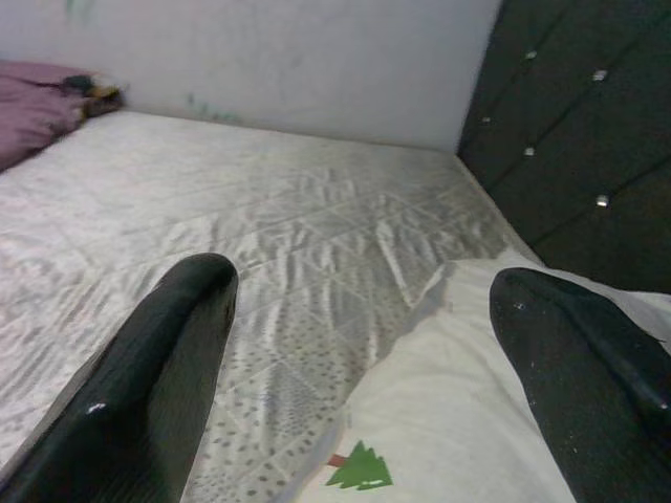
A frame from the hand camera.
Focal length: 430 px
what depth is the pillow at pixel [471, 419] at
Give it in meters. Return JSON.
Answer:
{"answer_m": 0.330}
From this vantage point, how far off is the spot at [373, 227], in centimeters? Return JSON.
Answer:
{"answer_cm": 90.8}
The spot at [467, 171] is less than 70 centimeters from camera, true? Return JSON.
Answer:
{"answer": false}
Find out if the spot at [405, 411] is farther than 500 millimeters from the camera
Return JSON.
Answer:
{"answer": false}
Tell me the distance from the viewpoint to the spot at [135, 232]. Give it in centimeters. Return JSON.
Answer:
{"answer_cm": 76.5}
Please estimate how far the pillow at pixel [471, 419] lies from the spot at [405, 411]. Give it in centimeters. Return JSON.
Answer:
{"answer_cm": 5.3}
